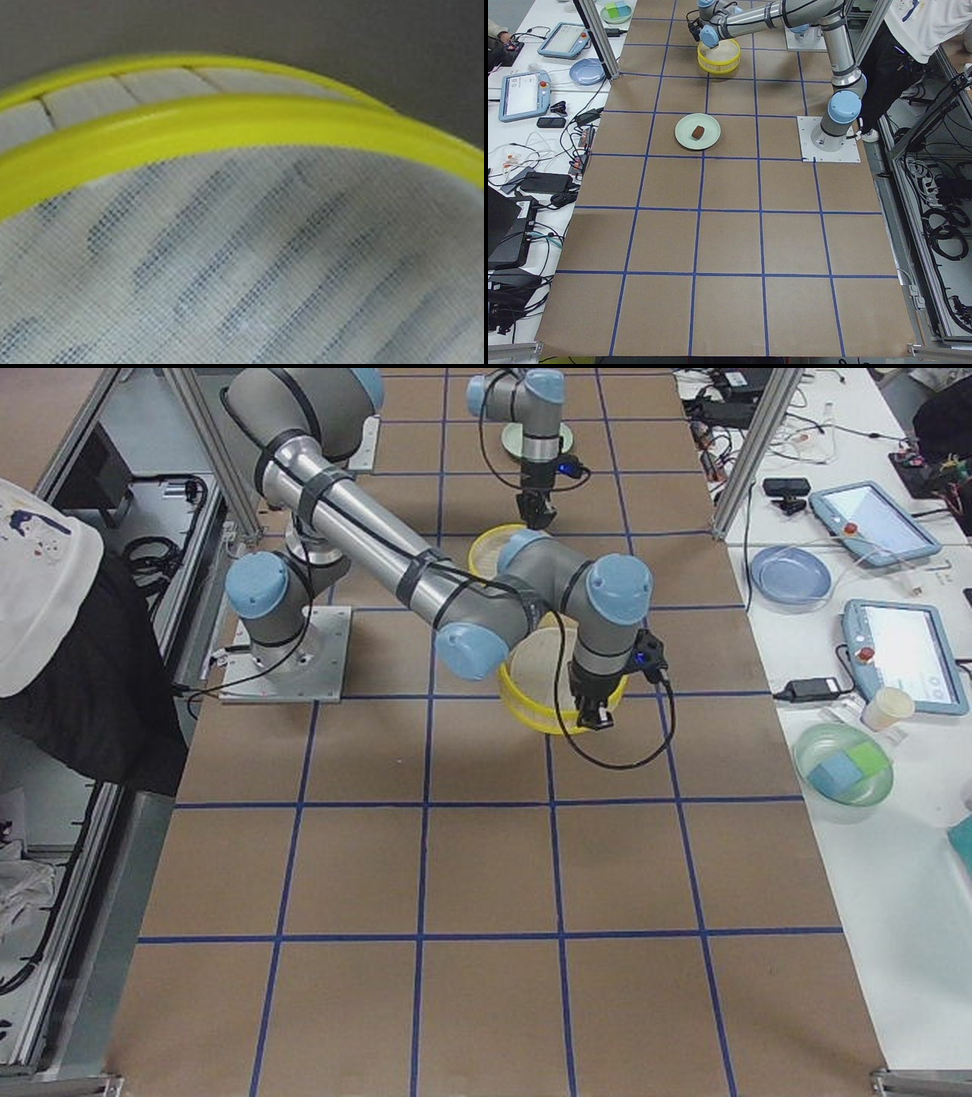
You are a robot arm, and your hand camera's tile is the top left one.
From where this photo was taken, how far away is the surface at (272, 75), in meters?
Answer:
0.208
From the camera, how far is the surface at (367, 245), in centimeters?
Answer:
20.7
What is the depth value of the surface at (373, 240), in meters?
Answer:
0.207
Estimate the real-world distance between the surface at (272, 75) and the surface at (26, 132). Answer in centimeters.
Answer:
7.0
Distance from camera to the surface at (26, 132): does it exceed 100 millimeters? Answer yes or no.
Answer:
yes
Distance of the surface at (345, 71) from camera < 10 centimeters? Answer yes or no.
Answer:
no
